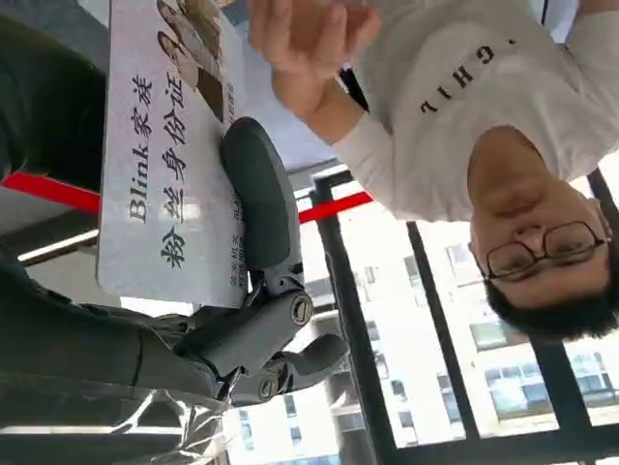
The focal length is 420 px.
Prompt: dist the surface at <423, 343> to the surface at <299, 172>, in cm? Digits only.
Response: 159

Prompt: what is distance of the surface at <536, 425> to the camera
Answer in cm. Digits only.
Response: 271

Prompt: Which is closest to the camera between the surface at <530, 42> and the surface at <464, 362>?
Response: surface at <530, 42>

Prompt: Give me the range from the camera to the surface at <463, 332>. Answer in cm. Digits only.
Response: 295

